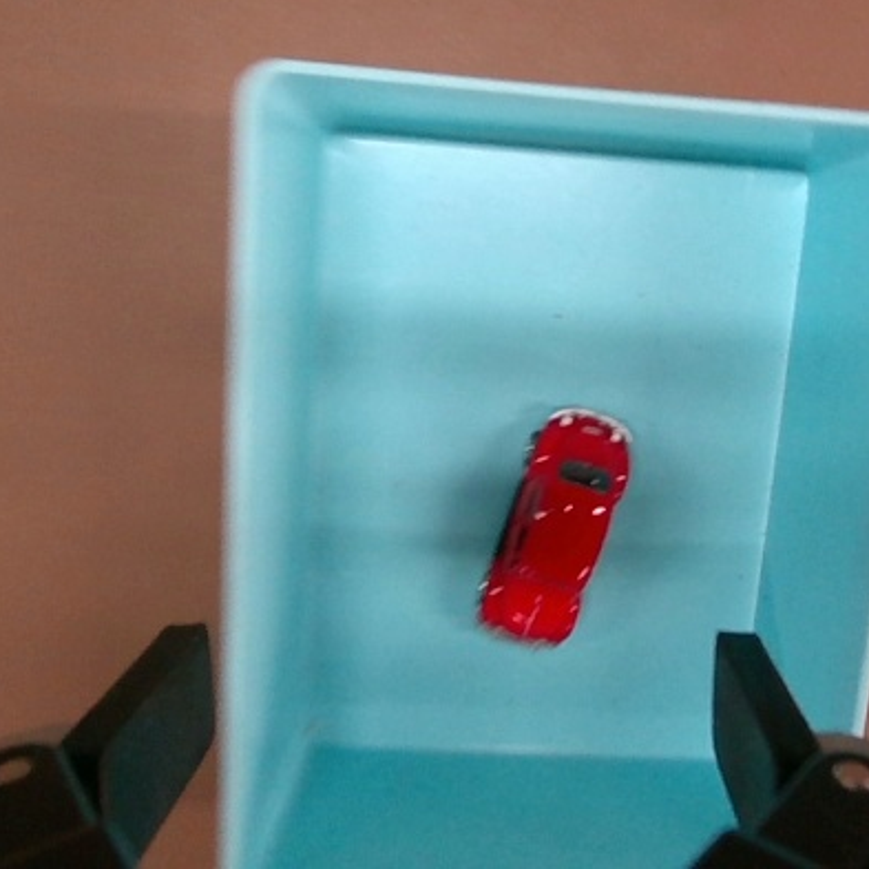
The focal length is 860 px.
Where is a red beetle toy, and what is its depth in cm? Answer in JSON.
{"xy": [560, 527], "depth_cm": 35.4}
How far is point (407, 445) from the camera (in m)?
0.40
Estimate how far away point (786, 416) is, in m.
0.41
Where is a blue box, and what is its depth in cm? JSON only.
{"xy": [587, 109], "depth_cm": 30.1}
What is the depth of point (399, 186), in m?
0.38
